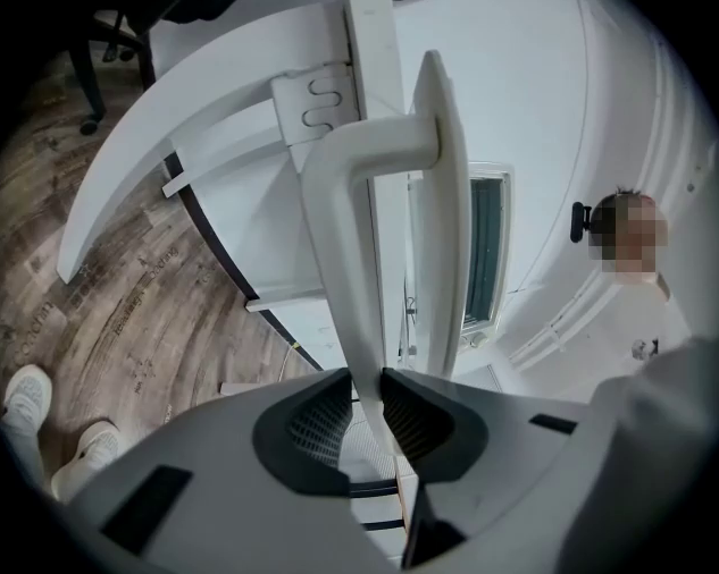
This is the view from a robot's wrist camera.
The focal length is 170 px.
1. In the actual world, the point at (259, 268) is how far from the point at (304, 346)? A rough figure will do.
Around 854 millimetres, point to point.
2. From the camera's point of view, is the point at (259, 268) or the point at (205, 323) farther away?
That would be the point at (259, 268).
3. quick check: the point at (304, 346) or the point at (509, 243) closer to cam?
The point at (509, 243) is nearer the lens.
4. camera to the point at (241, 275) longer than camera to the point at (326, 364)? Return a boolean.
false
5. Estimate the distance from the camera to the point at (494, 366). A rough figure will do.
Looks like 1938 millimetres.
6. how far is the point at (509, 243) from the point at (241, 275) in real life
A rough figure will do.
Around 1074 millimetres.
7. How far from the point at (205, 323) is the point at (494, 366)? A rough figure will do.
Somewhere around 3091 millimetres.
